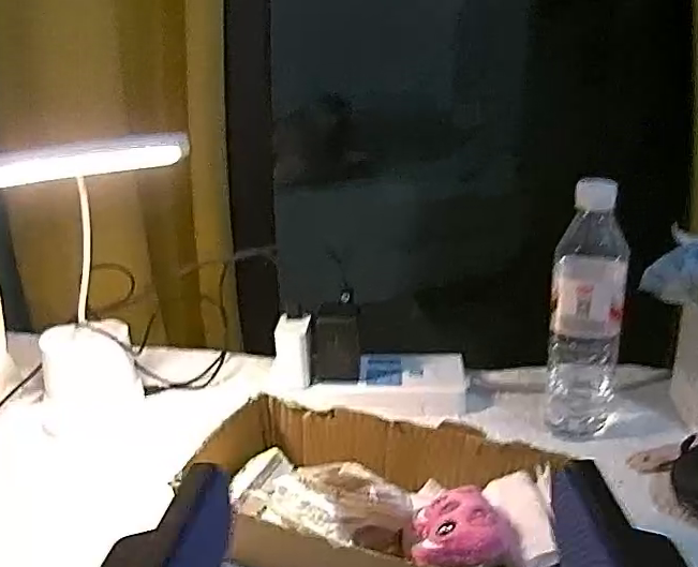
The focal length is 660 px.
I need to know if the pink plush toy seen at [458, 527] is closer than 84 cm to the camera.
yes
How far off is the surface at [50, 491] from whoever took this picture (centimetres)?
49.4 cm
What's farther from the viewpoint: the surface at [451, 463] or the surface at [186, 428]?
the surface at [186, 428]
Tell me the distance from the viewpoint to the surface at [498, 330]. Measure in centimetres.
121.8 cm
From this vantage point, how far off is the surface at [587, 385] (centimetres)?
53.5 cm
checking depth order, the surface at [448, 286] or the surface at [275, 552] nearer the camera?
the surface at [275, 552]
